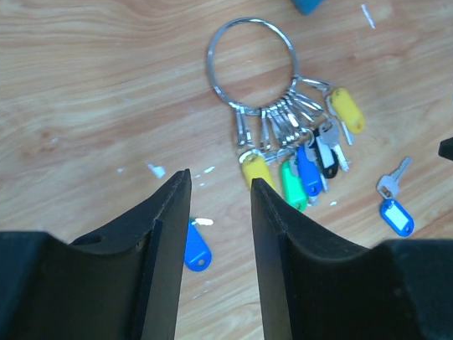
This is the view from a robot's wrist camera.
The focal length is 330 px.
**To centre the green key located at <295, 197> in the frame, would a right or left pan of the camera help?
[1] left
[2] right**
2

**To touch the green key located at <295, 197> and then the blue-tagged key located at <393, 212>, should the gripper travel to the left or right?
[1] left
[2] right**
2

